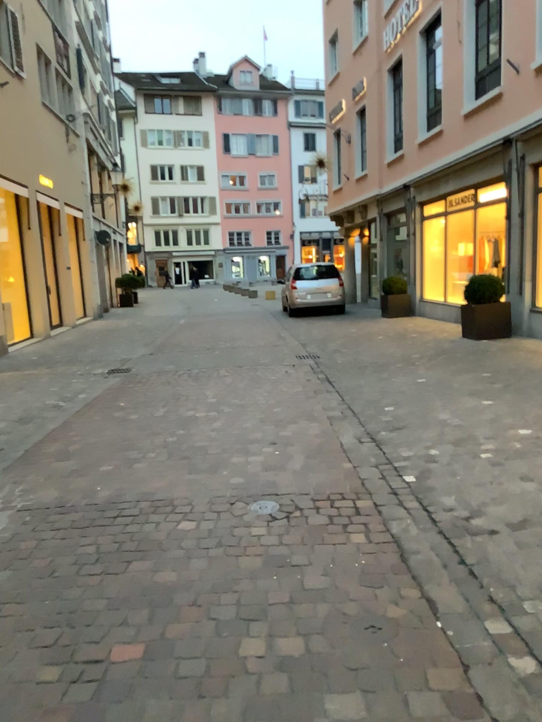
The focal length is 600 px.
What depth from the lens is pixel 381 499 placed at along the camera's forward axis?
3.43m

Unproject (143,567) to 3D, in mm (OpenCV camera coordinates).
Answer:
(-574, 977, 2719)

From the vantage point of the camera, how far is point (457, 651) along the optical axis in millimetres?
2047

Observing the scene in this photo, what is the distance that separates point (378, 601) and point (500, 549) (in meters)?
0.71

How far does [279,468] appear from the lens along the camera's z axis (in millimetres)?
4027

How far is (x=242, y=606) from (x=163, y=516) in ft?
3.43

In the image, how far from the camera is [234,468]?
4.05 m

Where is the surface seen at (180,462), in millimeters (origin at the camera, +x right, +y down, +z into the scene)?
(-630, 774, 4207)

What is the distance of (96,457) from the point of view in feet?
14.4

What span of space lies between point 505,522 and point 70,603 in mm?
2080

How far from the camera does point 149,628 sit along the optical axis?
7.33 ft

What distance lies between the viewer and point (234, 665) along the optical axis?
6.57 feet

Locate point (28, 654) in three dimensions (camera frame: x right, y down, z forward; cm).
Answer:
(-86, 107, 212)

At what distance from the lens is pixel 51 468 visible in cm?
423

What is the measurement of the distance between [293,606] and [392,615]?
1.25 feet

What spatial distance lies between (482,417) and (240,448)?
2019mm

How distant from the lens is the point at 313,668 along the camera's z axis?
6.48ft
